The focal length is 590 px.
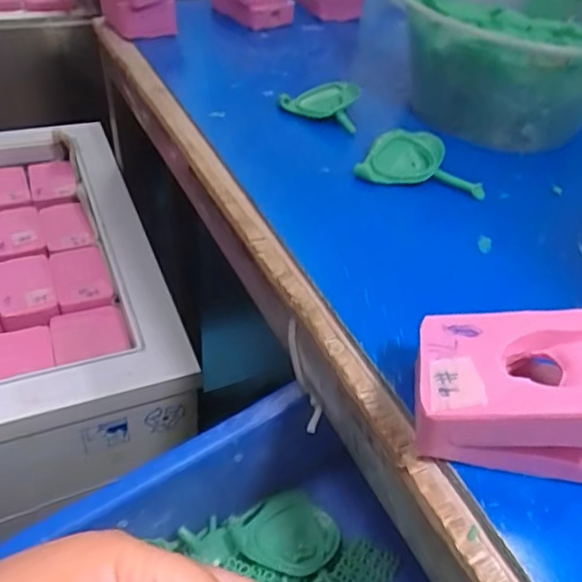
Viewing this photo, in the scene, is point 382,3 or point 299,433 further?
point 382,3

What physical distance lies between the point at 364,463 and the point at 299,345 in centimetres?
6.5

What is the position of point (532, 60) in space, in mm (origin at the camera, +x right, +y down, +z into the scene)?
(136, -130, 331)

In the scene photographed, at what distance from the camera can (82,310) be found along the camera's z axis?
1.627 ft

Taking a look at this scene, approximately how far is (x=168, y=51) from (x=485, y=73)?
0.256 meters

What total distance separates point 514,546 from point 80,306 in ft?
1.322

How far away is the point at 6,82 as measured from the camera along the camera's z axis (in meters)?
0.792

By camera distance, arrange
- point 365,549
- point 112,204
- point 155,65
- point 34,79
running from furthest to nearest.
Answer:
point 34,79 > point 112,204 > point 155,65 > point 365,549

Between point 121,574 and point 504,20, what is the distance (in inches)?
14.82

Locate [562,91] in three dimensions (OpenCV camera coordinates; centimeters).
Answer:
(16.0, -11.8, 34.6)

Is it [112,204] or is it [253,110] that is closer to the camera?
[253,110]

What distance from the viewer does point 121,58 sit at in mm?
460

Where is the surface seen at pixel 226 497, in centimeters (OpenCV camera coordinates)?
(-3.5, 11.0, 31.3)

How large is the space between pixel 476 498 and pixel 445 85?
10.53 inches

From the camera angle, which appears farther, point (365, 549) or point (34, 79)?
point (34, 79)

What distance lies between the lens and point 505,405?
18.5cm

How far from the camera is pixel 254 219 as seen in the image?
1.013 ft

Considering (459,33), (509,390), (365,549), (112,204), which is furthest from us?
(112,204)

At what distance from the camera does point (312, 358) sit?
27.9 cm

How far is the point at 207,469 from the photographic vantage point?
0.292 m

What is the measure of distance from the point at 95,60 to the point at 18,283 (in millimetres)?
388

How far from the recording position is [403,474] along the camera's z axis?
210 mm

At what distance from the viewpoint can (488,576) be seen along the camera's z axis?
18.4 centimetres
